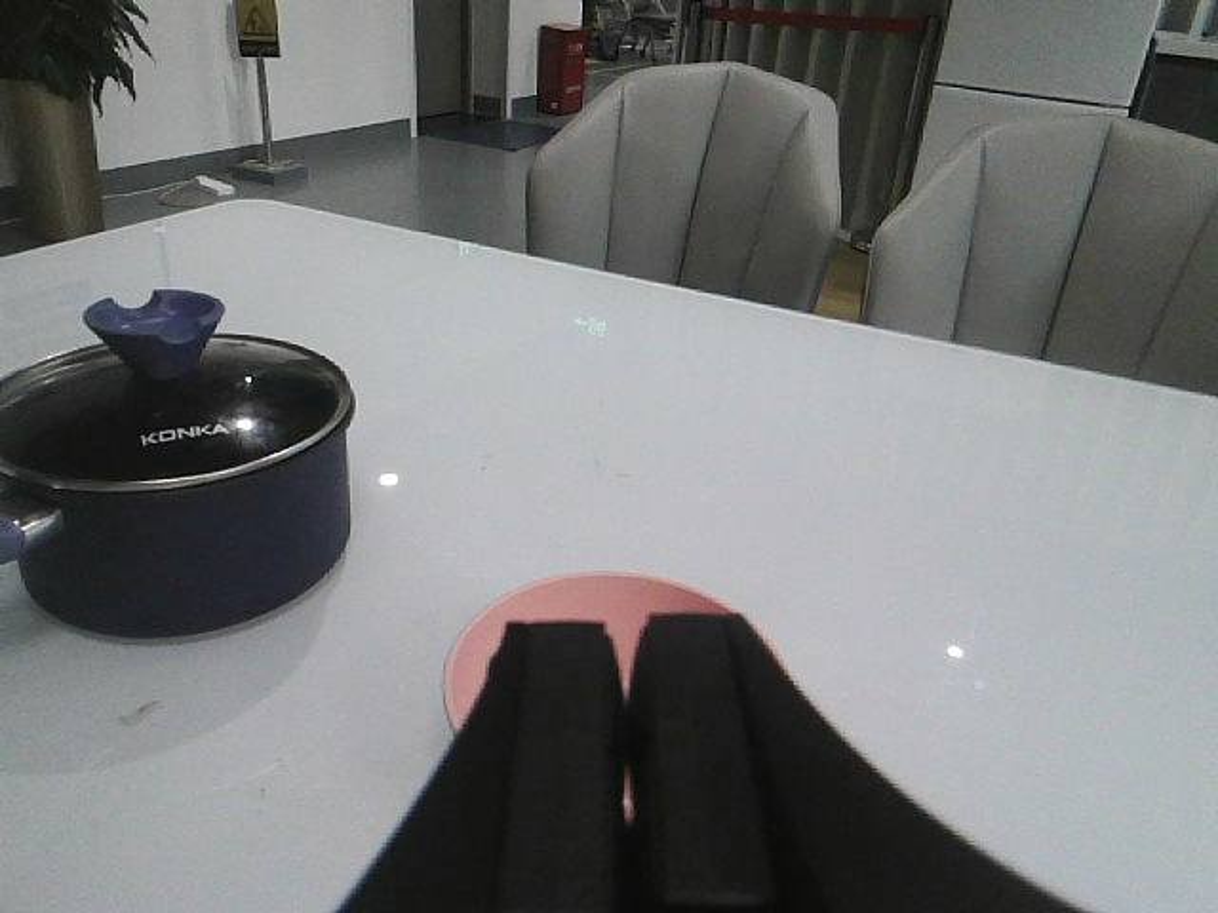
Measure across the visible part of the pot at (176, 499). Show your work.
Physical size ≈ 16.8 cm
Edge pixels: (176, 290), (176, 634)
Size in pixels = 634 − 290 = 344 px
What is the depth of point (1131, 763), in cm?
42.5
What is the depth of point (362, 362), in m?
0.759
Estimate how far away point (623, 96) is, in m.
1.436
